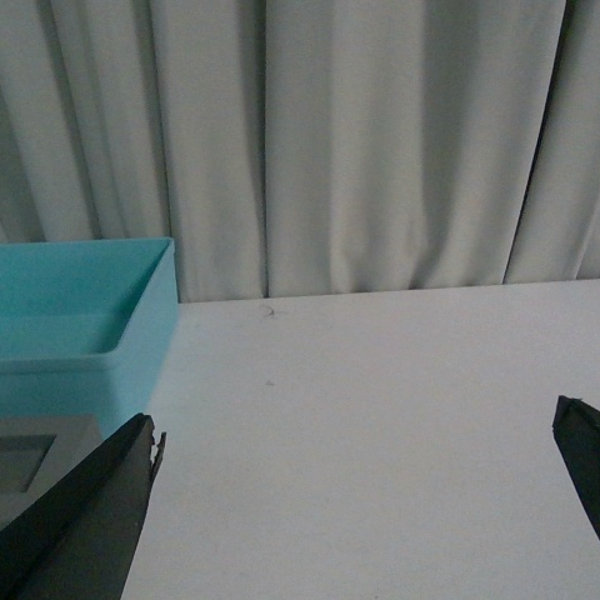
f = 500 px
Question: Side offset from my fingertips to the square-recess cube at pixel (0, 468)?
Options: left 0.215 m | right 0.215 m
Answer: left 0.215 m

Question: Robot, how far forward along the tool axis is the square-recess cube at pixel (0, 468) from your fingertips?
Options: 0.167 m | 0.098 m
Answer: 0.167 m

